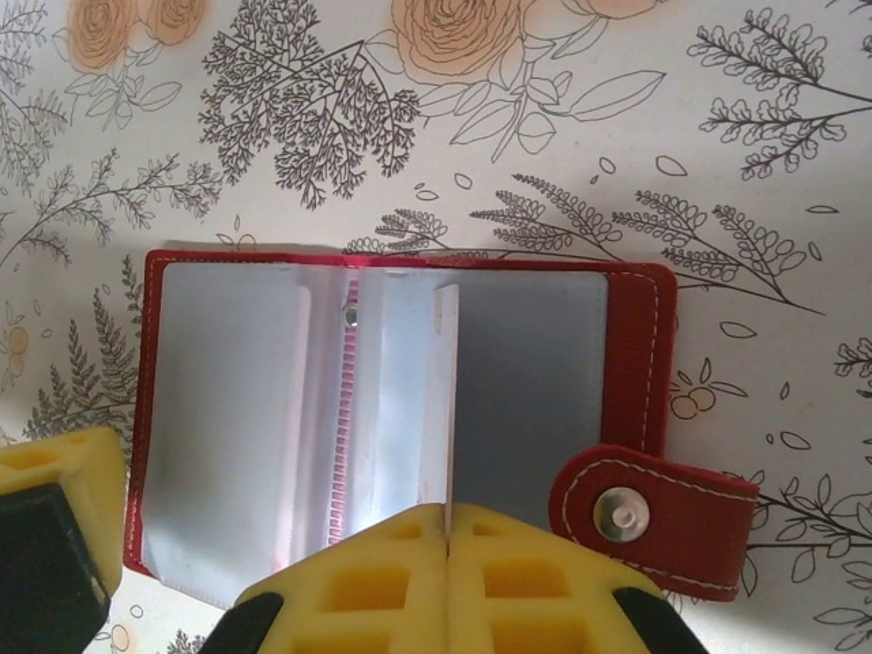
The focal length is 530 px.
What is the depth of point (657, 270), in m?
0.109
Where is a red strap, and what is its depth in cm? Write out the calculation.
Pixel: (691, 545)
Opposite edges: (552, 492), (745, 546)
Size in the image = sqrt((745 - 552)^2 + (546 - 492)^2) = 200 px
Physical size ≈ 3.5 cm
Distance = focal length * physical size / size in the image = 530 * 3.5 / 200 = 9.3 cm
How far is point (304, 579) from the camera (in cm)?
6.6
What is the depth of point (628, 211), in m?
0.116
